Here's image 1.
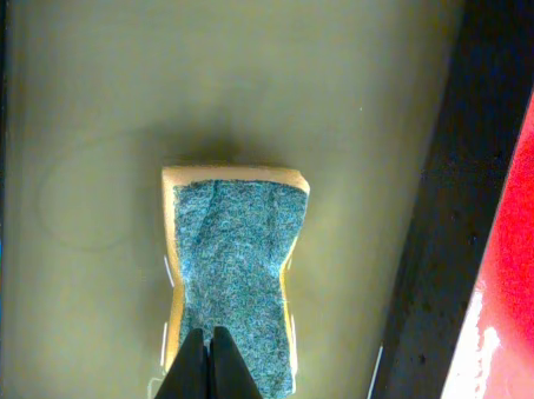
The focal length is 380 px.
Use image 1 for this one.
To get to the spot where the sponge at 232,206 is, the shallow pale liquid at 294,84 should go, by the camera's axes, 2.6 centimetres left, 5.0 centimetres down and 1.7 centimetres back.
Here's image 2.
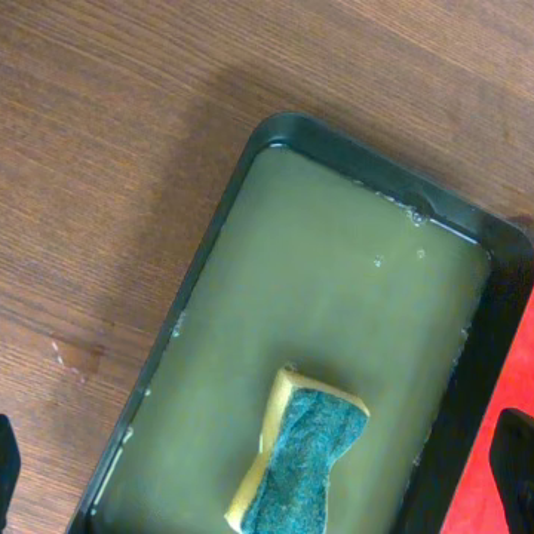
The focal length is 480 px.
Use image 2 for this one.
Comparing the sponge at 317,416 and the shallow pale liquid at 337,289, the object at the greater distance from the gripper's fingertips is the shallow pale liquid.
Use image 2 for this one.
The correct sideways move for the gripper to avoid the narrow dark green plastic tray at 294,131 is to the left.
